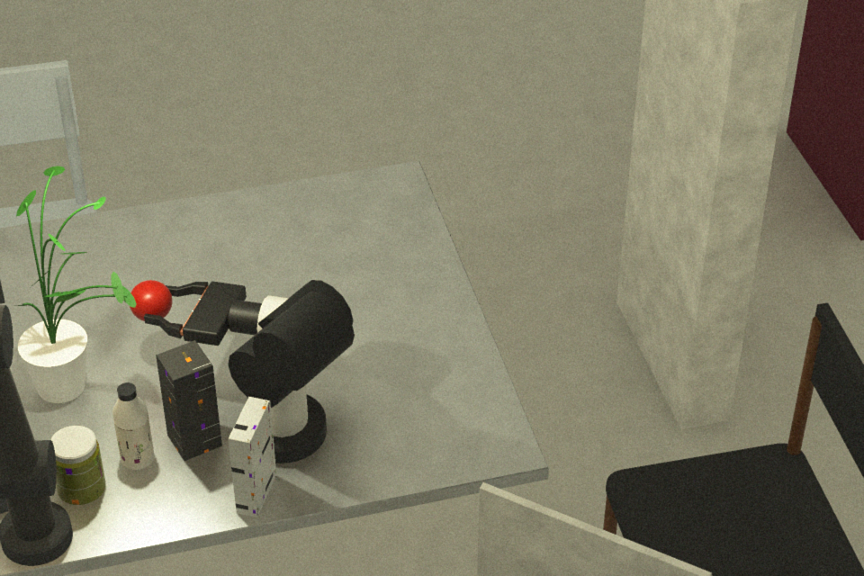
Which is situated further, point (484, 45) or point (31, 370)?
point (484, 45)

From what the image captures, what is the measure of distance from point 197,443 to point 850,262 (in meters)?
2.394

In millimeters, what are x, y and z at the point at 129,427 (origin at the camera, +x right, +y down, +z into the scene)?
(-487, 223, 2836)

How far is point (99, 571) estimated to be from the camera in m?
3.950

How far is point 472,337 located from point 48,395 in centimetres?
74.5

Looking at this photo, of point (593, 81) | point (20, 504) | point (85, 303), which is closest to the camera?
point (20, 504)

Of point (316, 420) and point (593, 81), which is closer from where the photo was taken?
point (316, 420)

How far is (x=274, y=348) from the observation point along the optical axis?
2.725m

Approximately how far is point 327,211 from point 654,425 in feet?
4.108

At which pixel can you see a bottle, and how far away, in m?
(132, 428), 2.840 m

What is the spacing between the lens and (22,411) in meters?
2.534

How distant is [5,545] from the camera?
274.1 cm

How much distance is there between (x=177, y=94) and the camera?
5.306 meters

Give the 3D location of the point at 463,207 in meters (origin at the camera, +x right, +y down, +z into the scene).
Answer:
(0.089, -0.224, 4.909)

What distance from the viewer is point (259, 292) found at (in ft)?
10.588

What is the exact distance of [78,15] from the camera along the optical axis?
562.6 cm

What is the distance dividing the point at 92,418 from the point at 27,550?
1.054ft

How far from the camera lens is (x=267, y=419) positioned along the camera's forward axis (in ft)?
9.132
